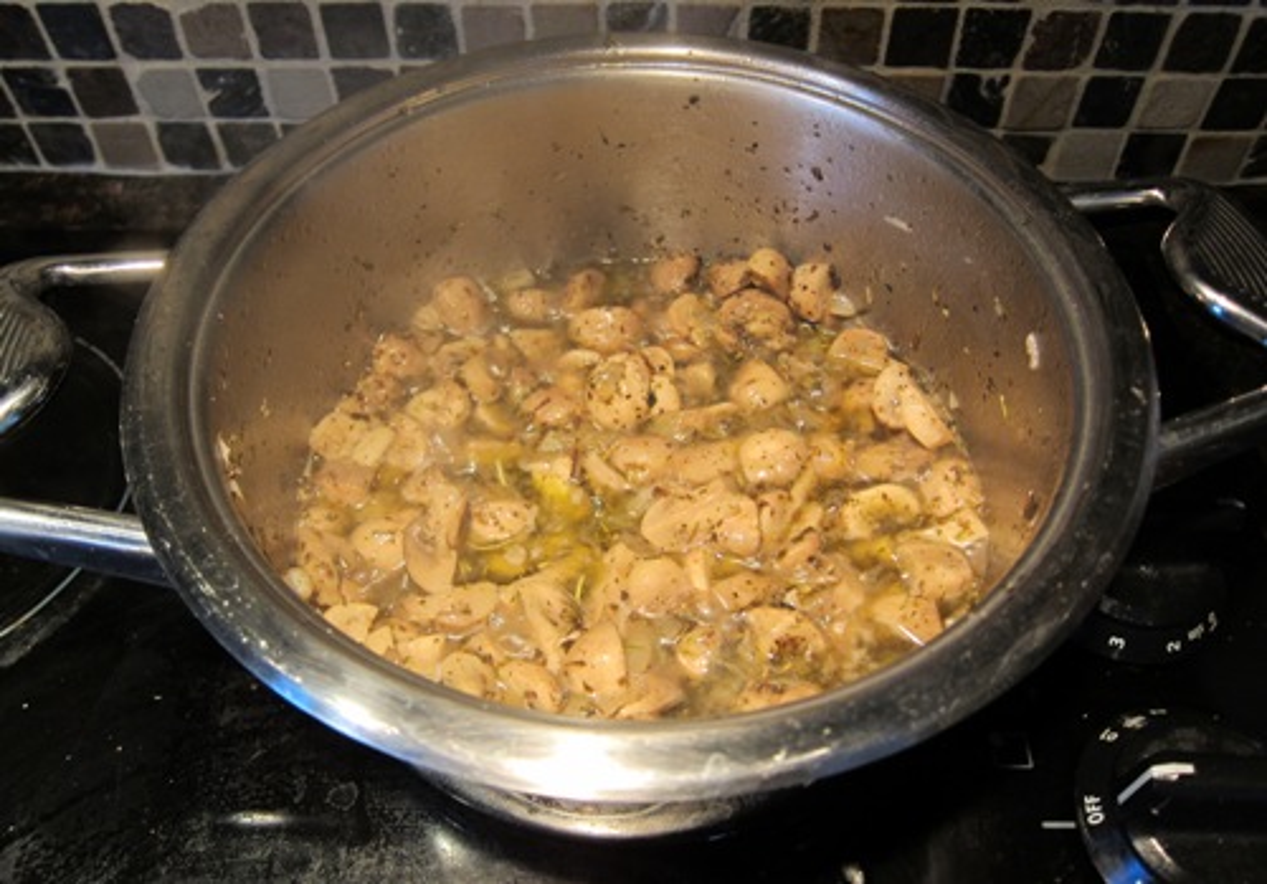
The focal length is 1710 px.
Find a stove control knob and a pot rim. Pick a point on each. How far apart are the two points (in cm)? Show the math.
Stove control knob: pixel (1156, 609), depth ≈ 50.9 cm
Pot rim: pixel (586, 743), depth ≈ 40.2 cm
Gap in the image plane ≈ 16.8 cm
Depth gap = 50.9 - 40.2 = 10.7 cm
Straight-line distance = sqrt(gap in the image plane^2 + depth gap^2) = sqrt(16.8^2 + 10.7^2) = 19.9 cm
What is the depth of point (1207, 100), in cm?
62.5
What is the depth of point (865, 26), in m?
0.599
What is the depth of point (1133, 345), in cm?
46.4
